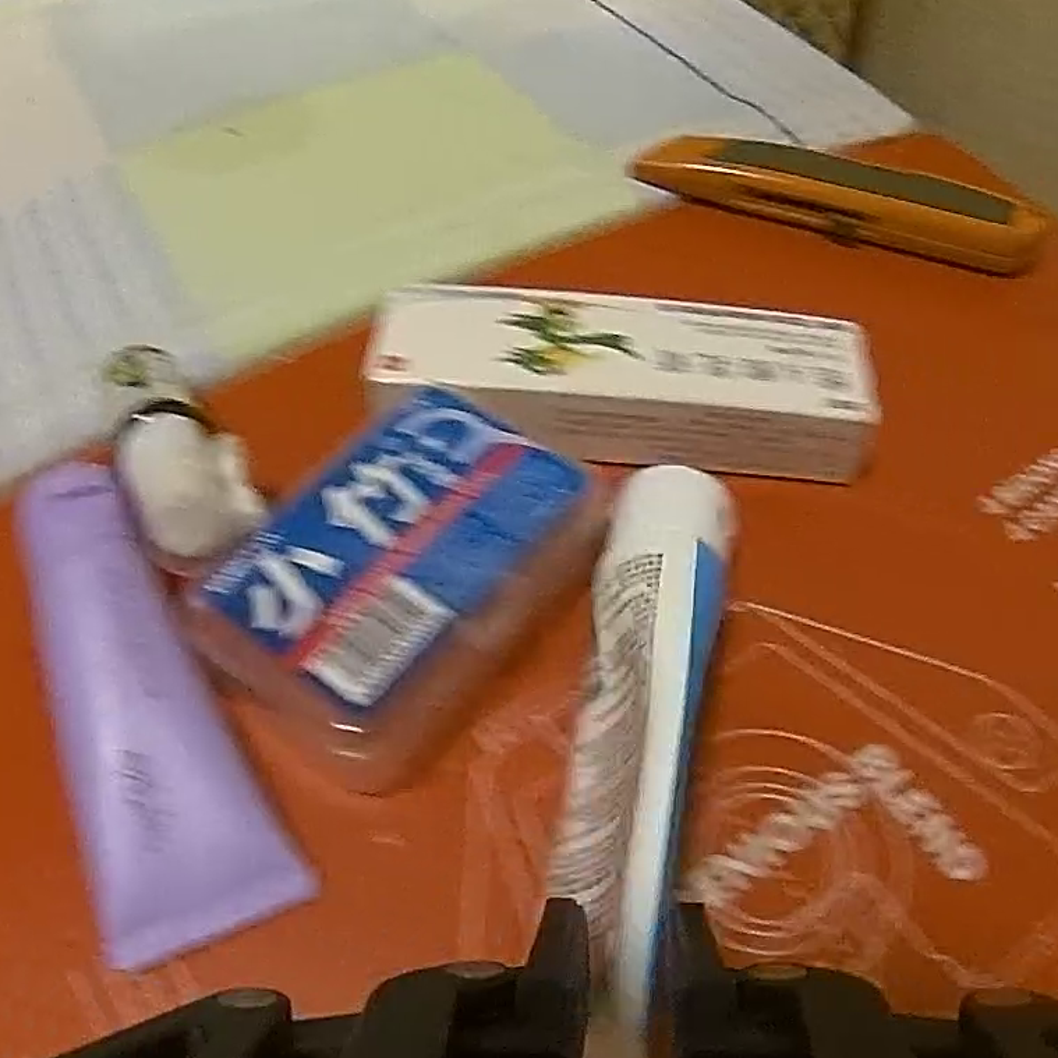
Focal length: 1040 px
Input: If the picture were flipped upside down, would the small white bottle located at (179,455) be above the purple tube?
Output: No.
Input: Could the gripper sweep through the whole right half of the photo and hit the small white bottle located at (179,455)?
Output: No.
